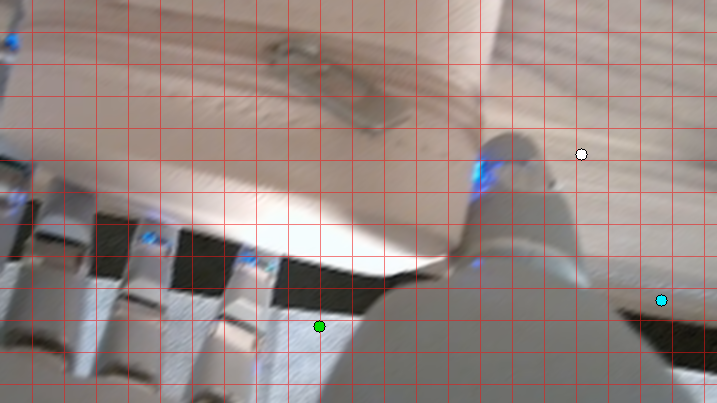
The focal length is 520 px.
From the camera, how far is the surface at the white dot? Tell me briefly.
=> Depth: 215 millimeters.
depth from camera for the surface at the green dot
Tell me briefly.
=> Looks like 630 millimeters.
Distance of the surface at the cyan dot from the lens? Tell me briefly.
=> Roughly 614 millimeters from the viewpoint.
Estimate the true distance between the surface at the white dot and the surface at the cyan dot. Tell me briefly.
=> roughly 467 millimeters
